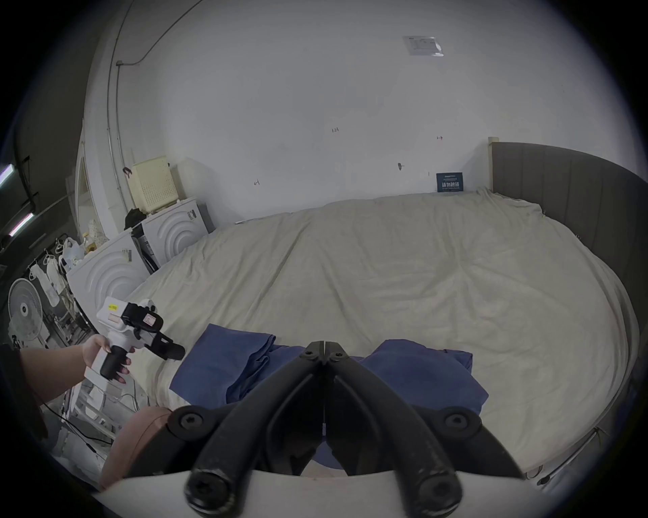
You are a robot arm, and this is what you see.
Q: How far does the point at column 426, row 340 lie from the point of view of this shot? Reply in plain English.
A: That's 10.3 in.
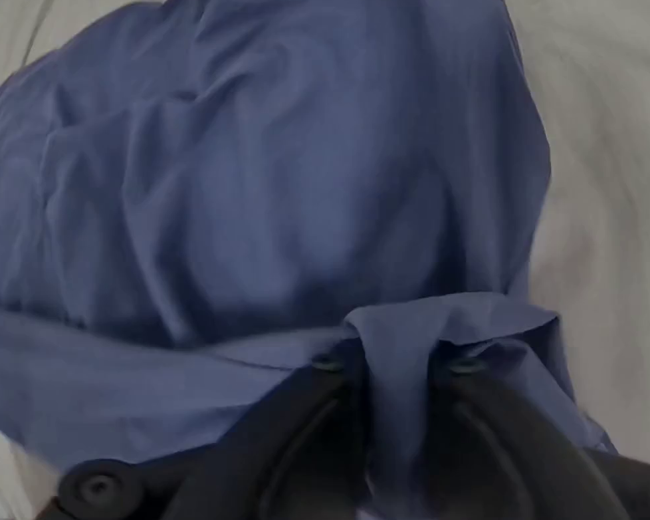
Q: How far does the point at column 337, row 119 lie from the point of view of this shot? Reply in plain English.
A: That's 6.2 in.
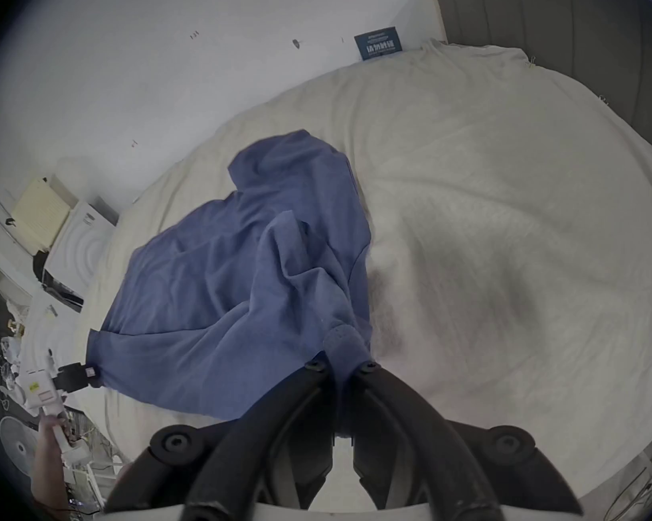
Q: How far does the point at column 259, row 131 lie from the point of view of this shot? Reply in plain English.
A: That's 21.1 in.
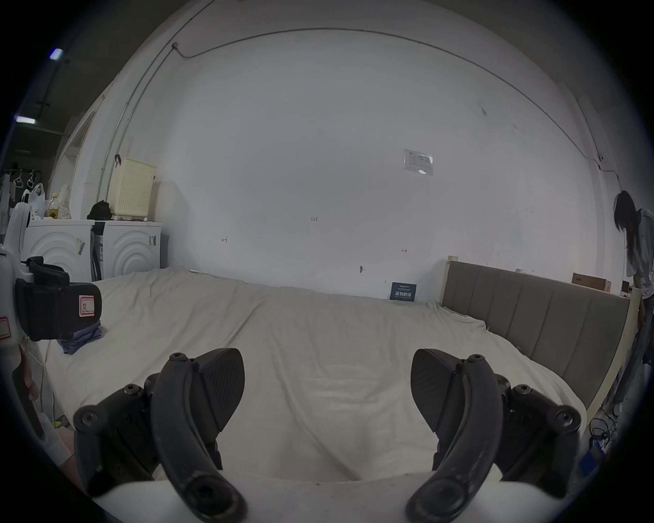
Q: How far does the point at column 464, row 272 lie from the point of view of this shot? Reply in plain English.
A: That's 36.1 in.
